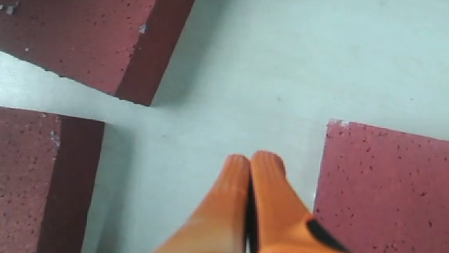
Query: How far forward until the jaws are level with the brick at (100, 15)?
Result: about 15.4 cm
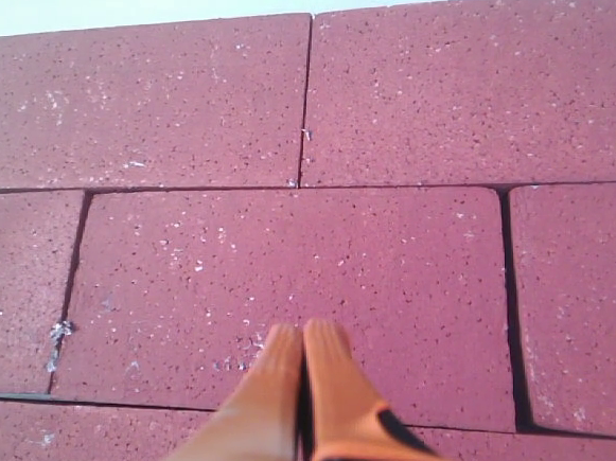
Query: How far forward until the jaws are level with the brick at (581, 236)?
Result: about 13.2 cm
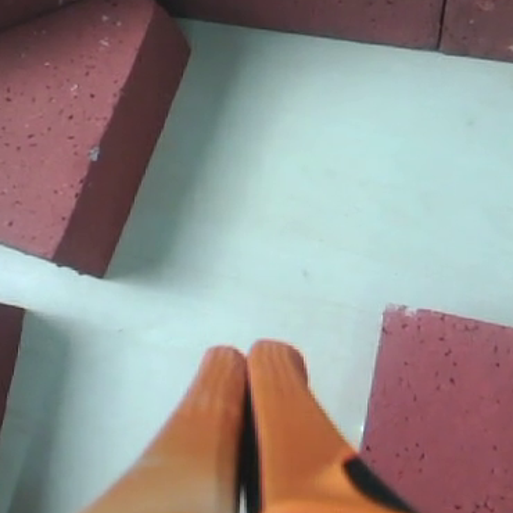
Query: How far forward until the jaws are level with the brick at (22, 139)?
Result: about 17.3 cm
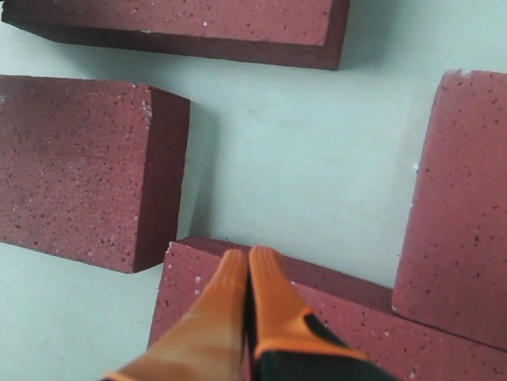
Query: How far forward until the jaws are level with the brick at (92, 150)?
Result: about 14.2 cm
